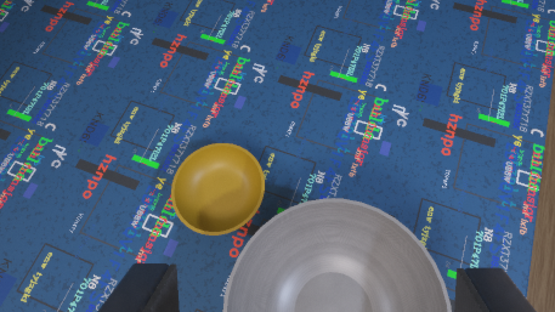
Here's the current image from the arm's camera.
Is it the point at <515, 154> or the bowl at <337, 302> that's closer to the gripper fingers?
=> bowl at <337, 302>
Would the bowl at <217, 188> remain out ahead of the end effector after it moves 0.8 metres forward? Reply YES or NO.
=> NO
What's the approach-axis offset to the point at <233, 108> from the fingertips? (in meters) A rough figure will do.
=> 0.37
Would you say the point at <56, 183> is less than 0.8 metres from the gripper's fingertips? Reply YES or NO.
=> YES
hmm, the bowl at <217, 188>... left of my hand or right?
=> left
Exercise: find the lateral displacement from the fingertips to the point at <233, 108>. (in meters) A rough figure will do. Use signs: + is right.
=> -0.09
